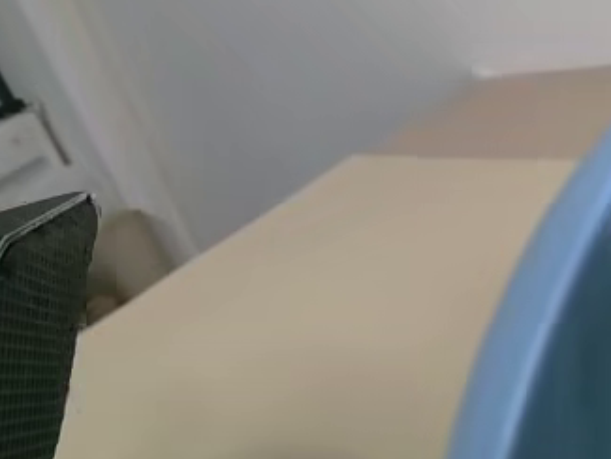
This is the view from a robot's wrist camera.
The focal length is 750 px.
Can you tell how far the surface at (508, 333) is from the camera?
Roughly 8.3 centimeters from the viewpoint.
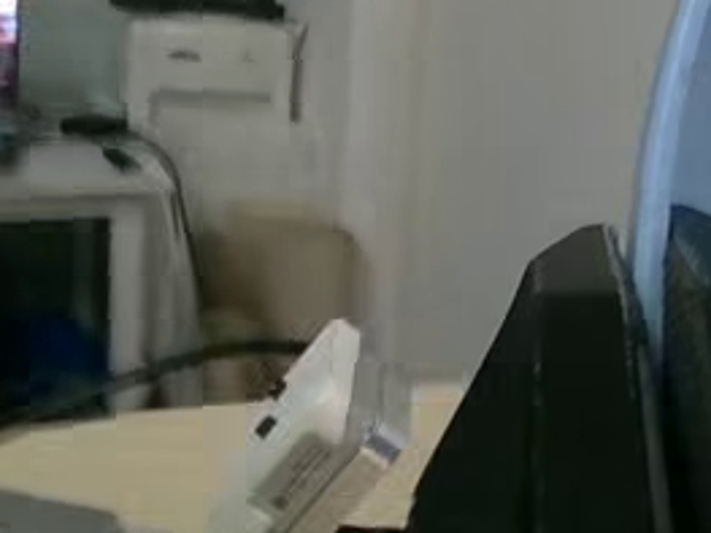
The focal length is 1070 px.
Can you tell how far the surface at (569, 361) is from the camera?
Roughly 7.0 centimeters from the viewpoint.
